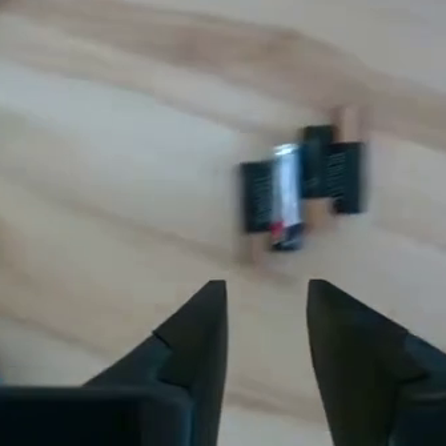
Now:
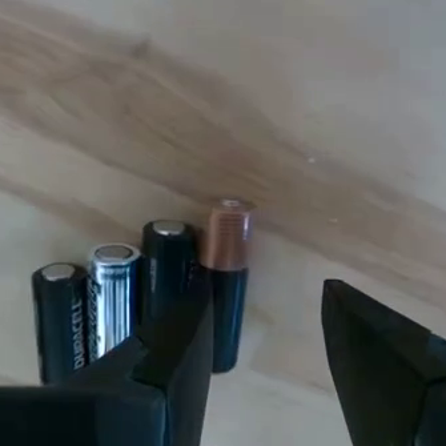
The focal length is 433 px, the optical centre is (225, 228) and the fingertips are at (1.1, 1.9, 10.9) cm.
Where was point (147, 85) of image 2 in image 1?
[295, 53]
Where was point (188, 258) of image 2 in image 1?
[328, 143]
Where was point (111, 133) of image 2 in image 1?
[277, 81]
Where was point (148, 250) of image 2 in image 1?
[305, 140]
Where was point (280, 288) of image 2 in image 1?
[386, 166]
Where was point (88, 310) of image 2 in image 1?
[272, 181]
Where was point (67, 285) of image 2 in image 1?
[257, 168]
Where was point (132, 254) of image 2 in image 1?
[294, 147]
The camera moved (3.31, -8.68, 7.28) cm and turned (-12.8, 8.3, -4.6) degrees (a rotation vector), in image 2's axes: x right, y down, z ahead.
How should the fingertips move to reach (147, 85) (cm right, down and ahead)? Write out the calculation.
Match in image 1: (295, 53)
Lens distortion: small
Corrected for the turn = (295, 53) rotated by (12.8, -8.3, 4.6) degrees = (256, -64)
Shift in y = -64 - 85 = -149 px
Pixels from centre = -64 - 228 = -292 px
Depth = (focal length * move down - pixels from centre * move ahead) / shift = (433 * (-8.68) - (-292) * 7.28) / (-149) = (-3758.44 - (-2125.76)) / (-149) = -1632.68 / (-149) = 11.0 cm
Right of the camera = (x - centre x) * depth / focal length = (147 - 225) * 11.0 / 433 = -2.0 cm
Down from the camera = (y - centre y) * depth / focal length = (85 - 228) * 11.0 / 433 = -3.6 cm
Offset = (right, down, depth) - fingertips = (-2.0, -3.6, 11.0) - (1.1, 1.9, 10.9) = (-3.1, -5.5, 0.1) cm
If I closed now, would that point be between the fingertips? no
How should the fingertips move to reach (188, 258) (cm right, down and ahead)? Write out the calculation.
Match in image 1: (328, 143)
Lens distortion: small
Corrected for the turn = (328, 143) rotated by (12.8, -8.3, 4.6) degrees = (279, 46)
Shift in y = 46 - 258 = -212 px
Pixels from centre = 46 - 228 = -182 px
Depth = (focal length * move down - pixels from centre * move ahead) / shift = (433 * (-8.68) - (-182) * 7.28) / (-212) = (-3758.44 - (-1324.96)) / (-212) = -2433.48 / (-212) = 11.5 cm
Right of the camera = (x - centre x) * depth / focal length = (188 - 225) * 11.5 / 433 = -1.0 cm
Down from the camera = (y - centre y) * depth / focal length = (258 - 228) * 11.5 / 433 = 0.8 cm
Offset = (right, down, depth) - fingertips = (-1.0, 0.8, 11.5) - (1.1, 1.9, 10.9) = (-2.1, -1.1, 0.6) cm
If I closed now, would that point be between the fingertips? maybe
